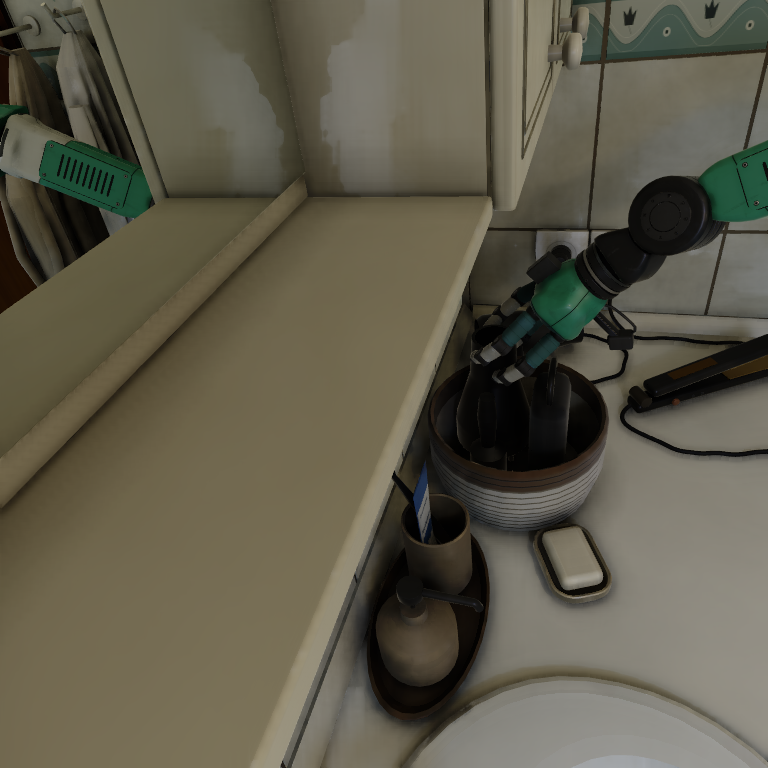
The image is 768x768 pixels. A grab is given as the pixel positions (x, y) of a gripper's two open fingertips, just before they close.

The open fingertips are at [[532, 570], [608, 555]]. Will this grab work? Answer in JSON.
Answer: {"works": true}

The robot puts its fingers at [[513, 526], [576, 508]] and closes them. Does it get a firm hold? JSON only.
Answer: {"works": false, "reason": "misses"}

